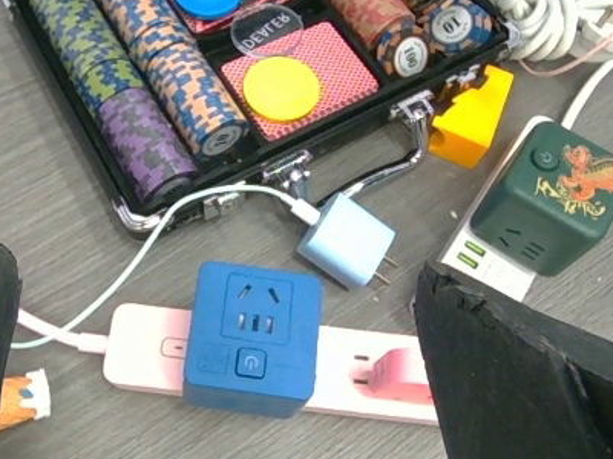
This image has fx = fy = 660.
In a horizontally mirrored copy of this shot, the pink power strip @ [373, 386] sits on which side of the blue cube socket @ [256, 314], right or left? -> Left.
With y measured upward from the image's bottom edge, which of the dark green cube plug @ [544, 214] or the pink power strip @ [373, 386] comes first when sorting by y ascending? -> The pink power strip.
Horizontally speaking, is the blue cube socket @ [256, 314] between the dark green cube plug @ [544, 214] and the right edge of the image? -> No.
If someone pokes the left side of the dark green cube plug @ [544, 214] from the camera's perspective, does it slide closer or farther with respect to the pink power strip @ [373, 386]? -> Farther.
